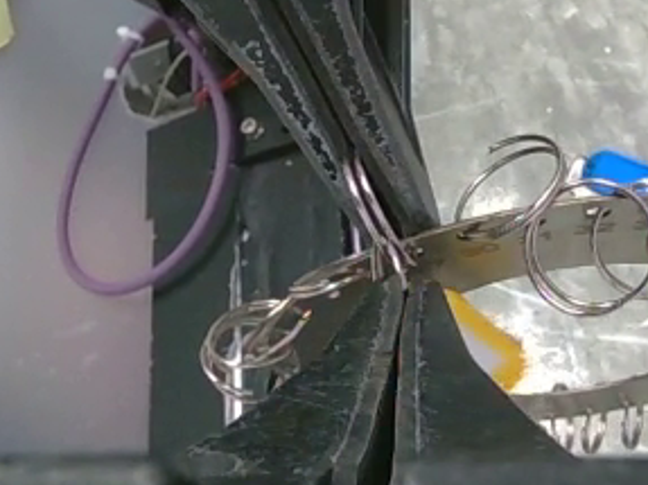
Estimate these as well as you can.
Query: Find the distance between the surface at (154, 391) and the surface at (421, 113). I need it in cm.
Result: 20.5 cm
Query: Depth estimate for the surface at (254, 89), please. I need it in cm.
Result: 53.6 cm
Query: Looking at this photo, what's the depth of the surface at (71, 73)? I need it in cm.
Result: 62.9 cm
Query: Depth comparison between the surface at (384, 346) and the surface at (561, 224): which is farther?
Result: the surface at (561, 224)
